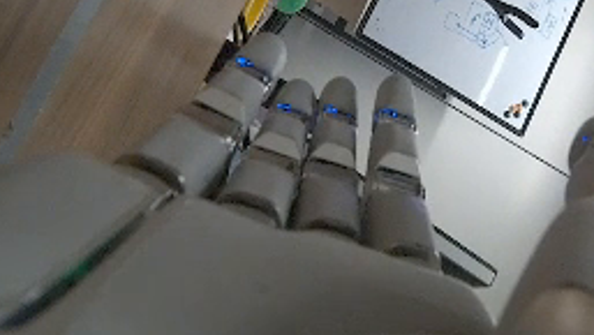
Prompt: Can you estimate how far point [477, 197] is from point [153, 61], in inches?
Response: 82.1

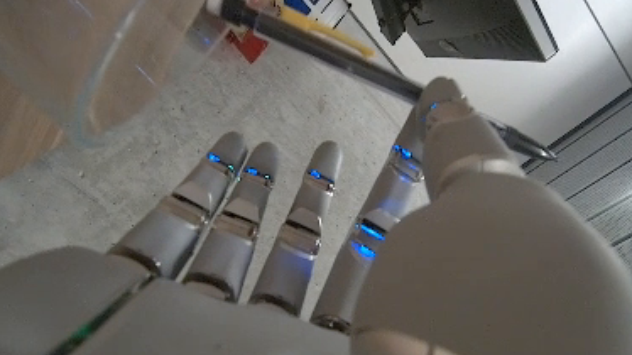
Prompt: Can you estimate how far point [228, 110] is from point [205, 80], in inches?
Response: 2.6

